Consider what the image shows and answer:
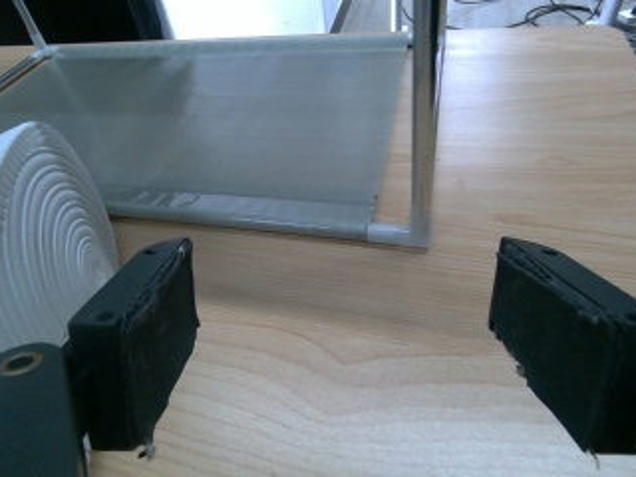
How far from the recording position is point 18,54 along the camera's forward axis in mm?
537

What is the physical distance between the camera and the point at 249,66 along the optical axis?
43.0 cm

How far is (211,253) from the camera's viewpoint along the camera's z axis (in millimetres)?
266

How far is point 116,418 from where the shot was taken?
2.63 inches

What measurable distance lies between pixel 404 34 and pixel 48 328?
406 millimetres

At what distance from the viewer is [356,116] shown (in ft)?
1.142

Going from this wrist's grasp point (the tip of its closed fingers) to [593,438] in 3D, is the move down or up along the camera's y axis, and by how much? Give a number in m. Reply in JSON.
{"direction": "down", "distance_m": 0.024}

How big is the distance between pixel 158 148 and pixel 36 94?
209 millimetres

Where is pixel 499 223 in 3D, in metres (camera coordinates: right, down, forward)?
(0.107, -0.009, 0.257)

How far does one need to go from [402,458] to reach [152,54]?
1.569 ft

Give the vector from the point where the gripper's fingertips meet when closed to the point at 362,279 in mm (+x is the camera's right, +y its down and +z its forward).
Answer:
(19, 14, 128)

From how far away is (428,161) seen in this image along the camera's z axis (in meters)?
0.207

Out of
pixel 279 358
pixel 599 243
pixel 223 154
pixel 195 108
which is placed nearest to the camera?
pixel 279 358

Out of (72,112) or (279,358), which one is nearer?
(279,358)

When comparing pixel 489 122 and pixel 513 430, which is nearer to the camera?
pixel 513 430

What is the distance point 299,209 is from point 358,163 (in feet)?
0.196

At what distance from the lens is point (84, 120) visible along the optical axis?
398 millimetres

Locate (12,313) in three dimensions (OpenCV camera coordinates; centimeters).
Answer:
(-10.7, 2.6, 14.7)

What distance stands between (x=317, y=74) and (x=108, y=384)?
1.252 feet

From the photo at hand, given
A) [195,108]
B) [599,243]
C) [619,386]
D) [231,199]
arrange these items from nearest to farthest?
1. [619,386]
2. [599,243]
3. [231,199]
4. [195,108]

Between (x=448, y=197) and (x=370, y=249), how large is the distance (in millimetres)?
65

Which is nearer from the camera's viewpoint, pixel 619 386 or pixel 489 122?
pixel 619 386

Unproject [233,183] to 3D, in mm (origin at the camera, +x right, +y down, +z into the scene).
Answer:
(-60, -39, 307)

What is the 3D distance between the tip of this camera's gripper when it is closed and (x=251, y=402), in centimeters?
11.6

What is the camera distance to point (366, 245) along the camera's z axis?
257 mm

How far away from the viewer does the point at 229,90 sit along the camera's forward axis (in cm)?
40.2

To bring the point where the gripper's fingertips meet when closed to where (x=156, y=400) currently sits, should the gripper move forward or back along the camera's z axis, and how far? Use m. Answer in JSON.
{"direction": "back", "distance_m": 0.039}
